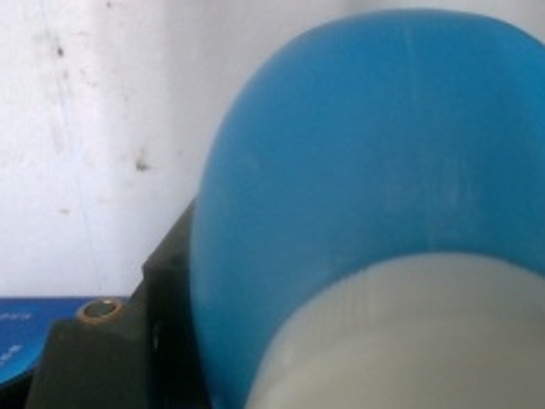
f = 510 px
Work out how far the point at x=456, y=407 is from the camera's viewpoint.
Answer:
4.8cm or so.
Depth difference? the point at x=109, y=184 vs. the point at x=238, y=320.
Answer:
The point at x=109, y=184 sits 23.7cm further back.
Tell me the distance between the camera and the point at x=308, y=191.
Answer:
The depth is 7.7cm.
Estimate how far the point at x=43, y=182 lies from the point at x=308, y=191 in the physical scene.
Answer:
I get 28.4cm.
Tell me if the point at x=167, y=85 is beyond 41cm from the camera. Yes or no?
Answer:
no
The point at x=135, y=57 is how far from the point at x=167, y=85?
Answer:
Approximately 2.3cm.
Camera distance of the point at x=135, y=57?
Answer:
29.3cm.
Tell me how far into the scene the point at x=43, y=182 sits, measured from the camera.
Answer:
Maybe 32.3cm.
